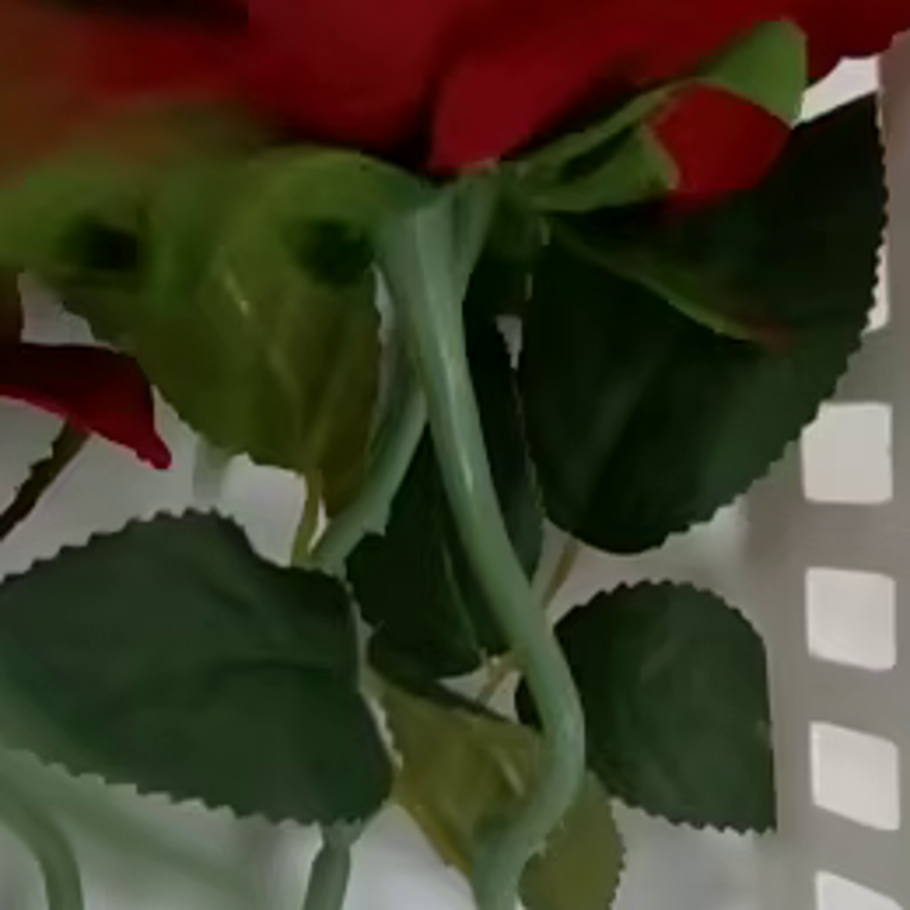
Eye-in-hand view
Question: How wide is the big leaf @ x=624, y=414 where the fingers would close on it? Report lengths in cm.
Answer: 3.7 cm.

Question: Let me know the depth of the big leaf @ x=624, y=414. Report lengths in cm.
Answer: 19.4 cm.

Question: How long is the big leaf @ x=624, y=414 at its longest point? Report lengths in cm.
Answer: 5.3 cm.

